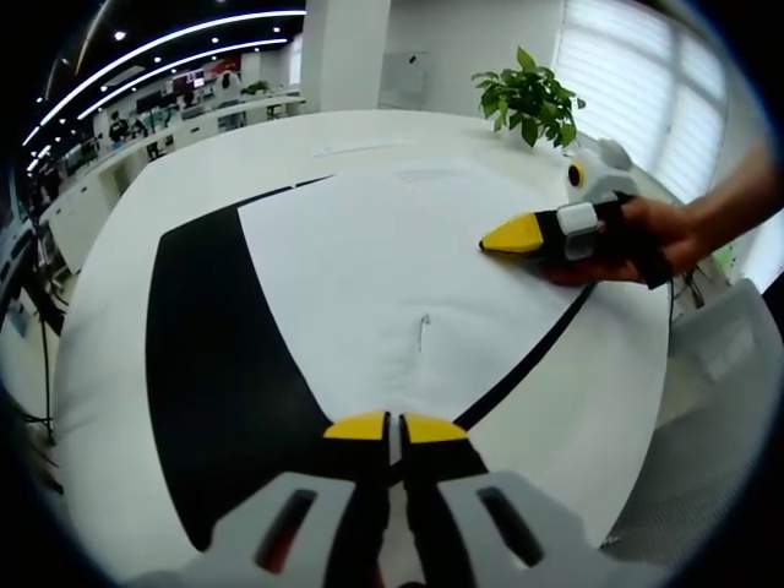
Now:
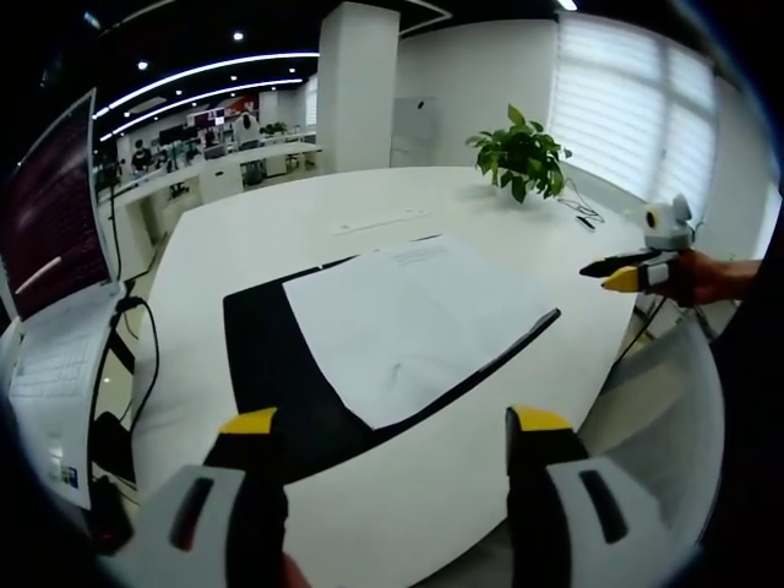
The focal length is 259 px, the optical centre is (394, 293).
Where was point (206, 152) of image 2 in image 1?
[183, 113]
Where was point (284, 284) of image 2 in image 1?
[241, 209]
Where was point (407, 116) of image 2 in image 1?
[397, 71]
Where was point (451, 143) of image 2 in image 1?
[444, 97]
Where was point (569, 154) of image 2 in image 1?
[581, 106]
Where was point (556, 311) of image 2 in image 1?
hidden
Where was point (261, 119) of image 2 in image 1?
[243, 80]
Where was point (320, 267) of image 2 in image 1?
[293, 186]
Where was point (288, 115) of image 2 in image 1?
[271, 76]
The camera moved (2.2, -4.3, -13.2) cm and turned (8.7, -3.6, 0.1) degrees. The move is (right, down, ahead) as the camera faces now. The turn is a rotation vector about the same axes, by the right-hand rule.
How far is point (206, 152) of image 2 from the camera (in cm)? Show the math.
Same point in image 1: (183, 113)
Lens distortion: too large to triangulate
Estimated depth ≈ 260.4 cm
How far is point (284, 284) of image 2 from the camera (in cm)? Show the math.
Same point in image 1: (241, 209)
Lens distortion: too large to triangulate
Estimated depth ≈ 40.8 cm
